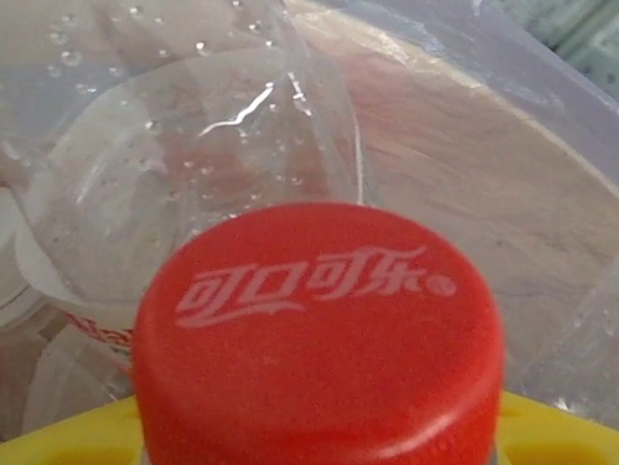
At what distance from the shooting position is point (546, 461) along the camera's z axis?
0.071 m

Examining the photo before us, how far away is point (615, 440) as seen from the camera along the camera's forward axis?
7.0cm

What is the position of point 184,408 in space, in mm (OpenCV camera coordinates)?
(-10, 14, 46)

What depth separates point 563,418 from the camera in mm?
76

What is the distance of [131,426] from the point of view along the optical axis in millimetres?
76

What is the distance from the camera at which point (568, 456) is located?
0.071m

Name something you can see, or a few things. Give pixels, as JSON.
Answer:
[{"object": "red-capped bottle", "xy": [316, 373]}]

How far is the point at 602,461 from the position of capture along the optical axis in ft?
0.227

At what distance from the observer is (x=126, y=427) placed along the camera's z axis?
2.97 inches

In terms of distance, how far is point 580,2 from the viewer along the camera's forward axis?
674 millimetres
